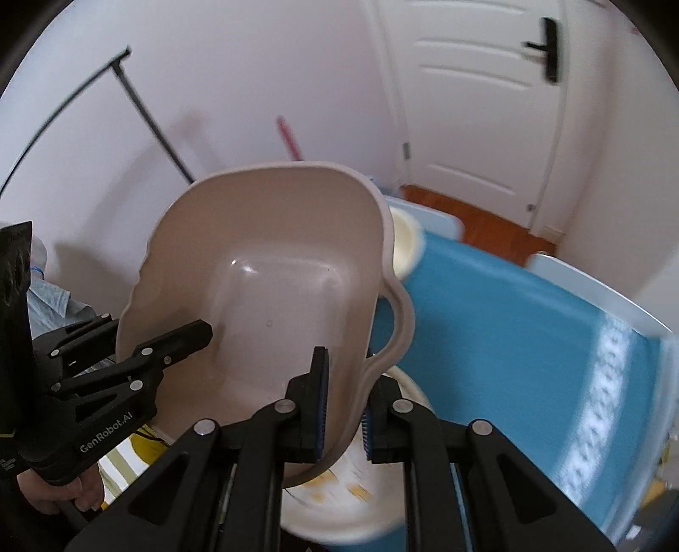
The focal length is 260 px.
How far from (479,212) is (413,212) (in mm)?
1155

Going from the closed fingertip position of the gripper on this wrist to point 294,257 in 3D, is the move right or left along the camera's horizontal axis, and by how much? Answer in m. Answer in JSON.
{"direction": "left", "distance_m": 0.031}

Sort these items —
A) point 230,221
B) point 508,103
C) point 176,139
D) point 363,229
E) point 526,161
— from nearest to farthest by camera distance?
point 363,229 < point 230,221 < point 176,139 < point 508,103 < point 526,161

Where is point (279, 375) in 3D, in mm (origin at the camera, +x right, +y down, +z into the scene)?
(-39, 55, 156)

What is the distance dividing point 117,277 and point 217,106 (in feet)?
1.71

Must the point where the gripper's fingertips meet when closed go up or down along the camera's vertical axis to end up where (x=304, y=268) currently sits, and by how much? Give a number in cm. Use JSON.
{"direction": "up", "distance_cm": 4.9}

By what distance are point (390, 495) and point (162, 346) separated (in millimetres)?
231

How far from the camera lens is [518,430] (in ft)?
0.59

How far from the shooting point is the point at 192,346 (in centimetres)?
14.5

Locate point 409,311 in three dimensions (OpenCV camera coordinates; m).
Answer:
(0.023, 0.008, 0.083)

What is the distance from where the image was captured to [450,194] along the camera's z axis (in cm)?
126.8

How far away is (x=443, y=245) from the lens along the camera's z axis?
30.8cm

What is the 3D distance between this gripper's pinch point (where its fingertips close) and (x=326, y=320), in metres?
0.04

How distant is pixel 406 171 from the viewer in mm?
1313

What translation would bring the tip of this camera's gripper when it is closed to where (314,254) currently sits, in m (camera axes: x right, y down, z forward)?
(-0.018, -0.058, 0.039)

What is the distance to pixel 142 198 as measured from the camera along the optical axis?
49.4 centimetres

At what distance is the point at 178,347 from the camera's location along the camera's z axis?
134 mm

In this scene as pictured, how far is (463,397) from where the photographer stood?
0.715 ft

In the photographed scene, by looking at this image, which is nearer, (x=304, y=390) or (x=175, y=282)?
(x=304, y=390)

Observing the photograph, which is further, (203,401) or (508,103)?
(508,103)

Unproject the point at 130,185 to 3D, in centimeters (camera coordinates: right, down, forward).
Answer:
(-51.9, -25.4, 45.0)

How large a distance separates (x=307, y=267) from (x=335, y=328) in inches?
1.76

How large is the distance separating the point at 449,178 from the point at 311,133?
2.591ft

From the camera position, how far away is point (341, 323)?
0.16 meters

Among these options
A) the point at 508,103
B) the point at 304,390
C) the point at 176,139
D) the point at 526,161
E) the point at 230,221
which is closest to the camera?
the point at 304,390

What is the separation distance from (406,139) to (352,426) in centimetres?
133.9

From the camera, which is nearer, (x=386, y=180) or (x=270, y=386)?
(x=270, y=386)
